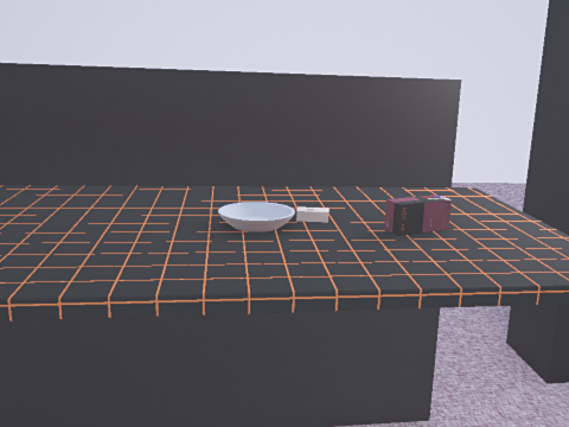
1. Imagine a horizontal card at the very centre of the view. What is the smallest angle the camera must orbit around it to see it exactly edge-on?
14 degrees.
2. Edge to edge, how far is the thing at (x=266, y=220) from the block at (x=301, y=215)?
16 millimetres.
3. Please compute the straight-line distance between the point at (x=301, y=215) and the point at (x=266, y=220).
125 millimetres.
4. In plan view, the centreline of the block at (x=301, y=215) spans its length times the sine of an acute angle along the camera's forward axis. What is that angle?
4 degrees.
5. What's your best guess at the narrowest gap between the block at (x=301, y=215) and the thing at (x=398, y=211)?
113 millimetres.
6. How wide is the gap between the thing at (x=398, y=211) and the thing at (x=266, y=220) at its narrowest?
170 millimetres.
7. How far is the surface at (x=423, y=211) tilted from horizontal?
90 degrees.
